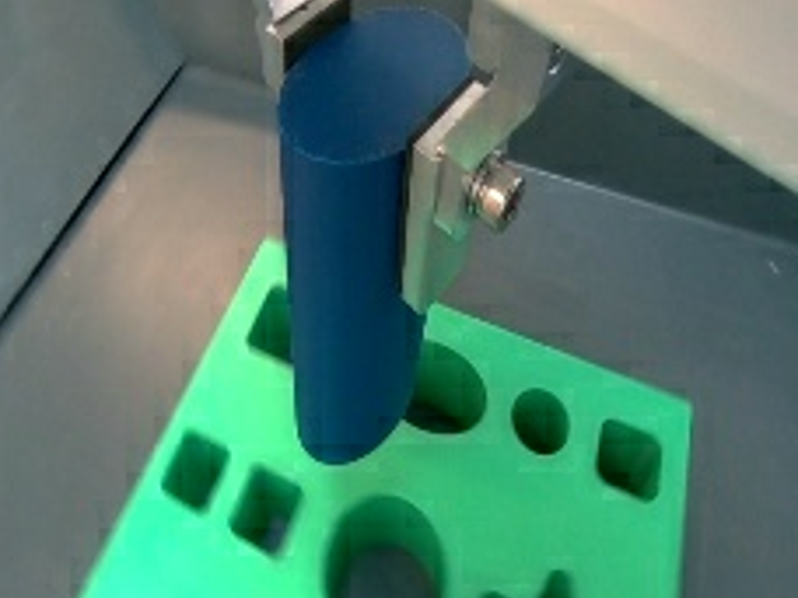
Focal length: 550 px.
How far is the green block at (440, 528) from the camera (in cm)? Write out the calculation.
Actual size ≈ 24.4 cm
Opposite edges: (126, 510), (681, 543)
Size in pixels = √((681 − 126)² + (543 − 510)²) = 556 px
Depth = focal length × actual size ÷ size in pixels = 550 × 24.4 ÷ 556 = 24.1 cm
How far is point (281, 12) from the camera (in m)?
0.126
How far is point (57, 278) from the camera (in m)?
0.387
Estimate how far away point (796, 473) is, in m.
0.286
